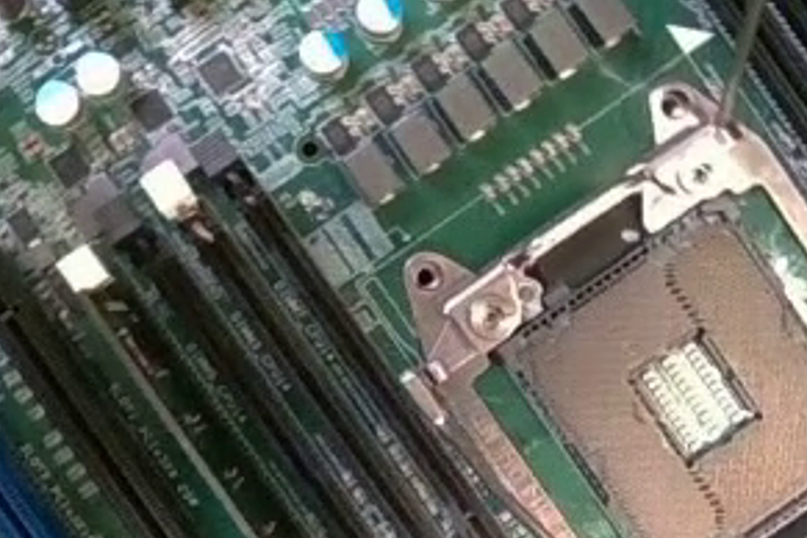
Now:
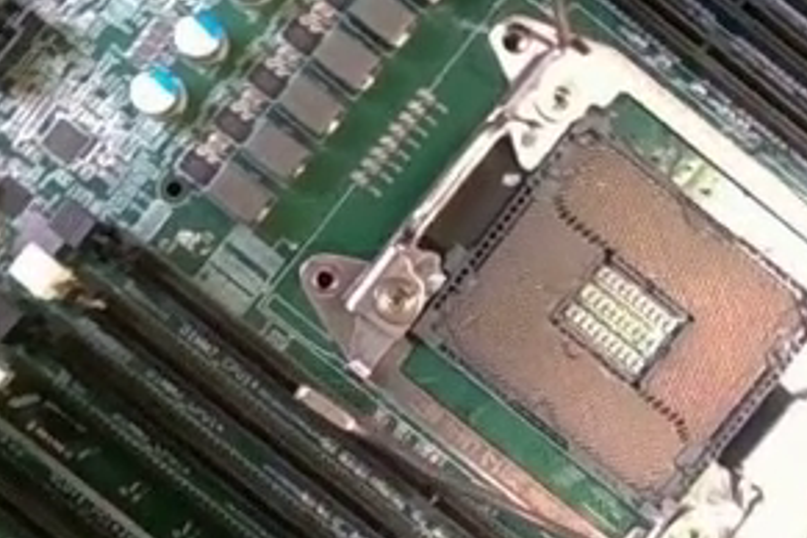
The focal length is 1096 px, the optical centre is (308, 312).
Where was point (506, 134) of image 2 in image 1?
[639, 192]
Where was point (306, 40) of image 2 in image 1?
[477, 46]
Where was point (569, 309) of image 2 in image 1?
[648, 373]
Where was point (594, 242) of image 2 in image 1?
[691, 318]
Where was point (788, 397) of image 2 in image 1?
out of view
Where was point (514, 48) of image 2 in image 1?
[669, 113]
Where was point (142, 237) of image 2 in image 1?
[266, 185]
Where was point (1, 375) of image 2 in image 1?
[103, 276]
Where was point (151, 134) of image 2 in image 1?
[303, 90]
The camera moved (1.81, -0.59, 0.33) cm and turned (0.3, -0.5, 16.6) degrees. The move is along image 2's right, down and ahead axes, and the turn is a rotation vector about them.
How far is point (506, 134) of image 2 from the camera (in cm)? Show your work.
Match in image 1: (639, 192)
Lens distortion: small
Without the rotation = (639, 192) rotated by (-0.3, 0.5, -16.6) degrees = (602, 106)
Disparity in x = 602 − 506 = 96 px
Pixels from centre = 602 − 308 = 294 px
Depth = (focal length × move right − pixels from centre × move ahead) / disparity = (1096 × 1.81 − 294 × 0.33) / 96 = (1983.76 − 97.02) / 96 = 1886.74 / 96 = 19.7 cm
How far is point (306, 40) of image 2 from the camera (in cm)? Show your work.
Match in image 1: (477, 46)
Lens distortion: small
Without the rotation = (477, 46) rotated by (-0.3, 0.5, -16.6) degrees = (404, 13)
Disparity in x = 404 − 306 = 98 px
Pixels from centre = 404 − 308 = 96 px
Depth = (focal length × move right − pixels from centre × move ahead) / disparity = (1096 × 1.81 − 96 × 0.33) / 98 = (1983.76 − 31.68) / 98 = 1952.08 / 98 = 19.9 cm
